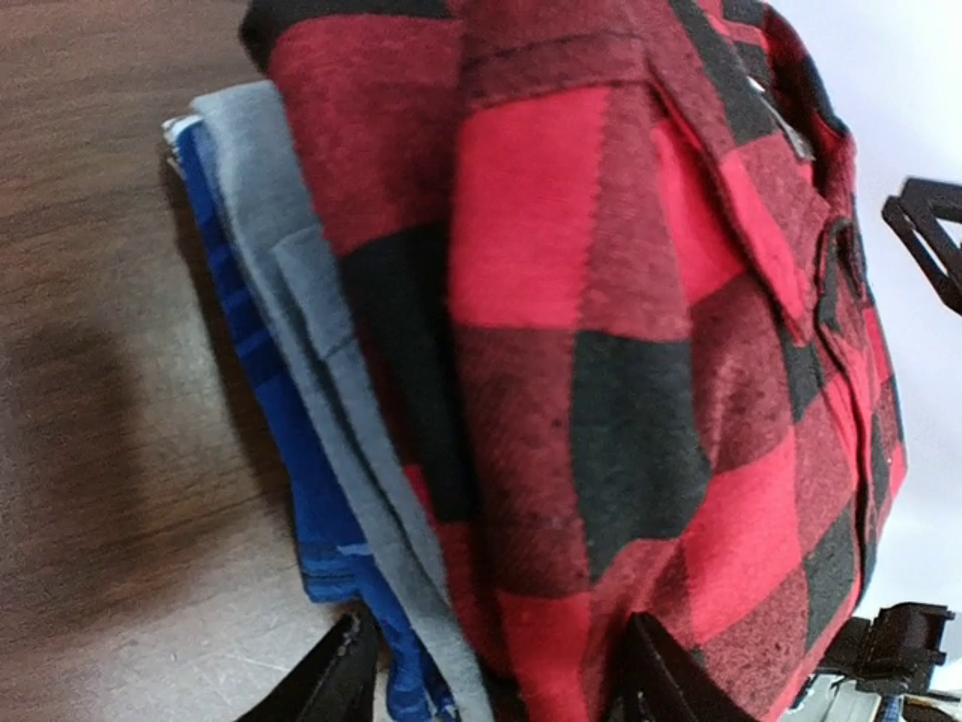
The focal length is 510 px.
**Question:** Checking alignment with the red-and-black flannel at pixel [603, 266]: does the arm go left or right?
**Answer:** Easy: right.

